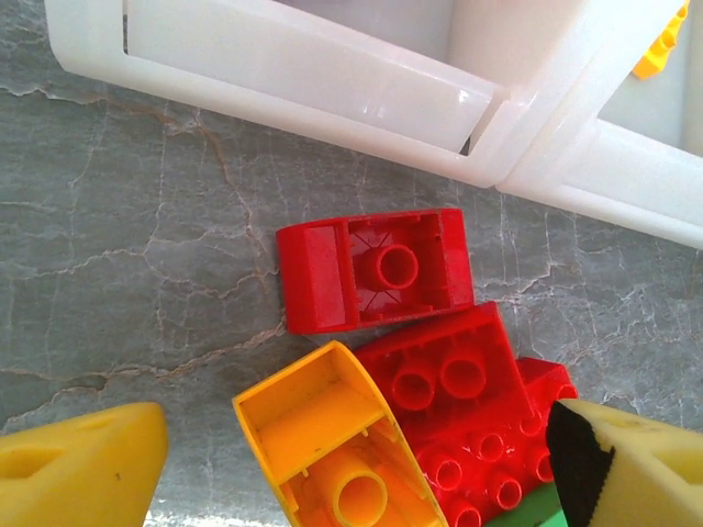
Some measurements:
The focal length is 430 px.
I want the one farther from the camera, the spot at (605, 169) or the upturned orange brick at (330, 439).
a. the upturned orange brick at (330, 439)
b. the spot at (605, 169)
b
Is the spot at (453, 242) more remote from the camera than the spot at (661, 384)?
a. Yes
b. No
b
Not the pixel distance, the real one: how far is the spot at (525, 136) from the spot at (453, 242)?
a. 2 cm
b. 6 cm
c. 4 cm
d. 1 cm
c
How far does the camera sit from the spot at (226, 456)?
a. 13 cm
b. 1 cm
c. 6 cm
d. 3 cm
a
Find the distance between the spot at (147, 17) and the upturned orange brick at (330, 439).
a. 10 cm
b. 6 cm
a
Please tell me the depth of the spot at (279, 469) as seen from the camera.
a. 44 cm
b. 20 cm
c. 4 cm
d. 9 cm
d
How far away from the viewer does the spot at (525, 136) sit?
a. 21 cm
b. 12 cm
b
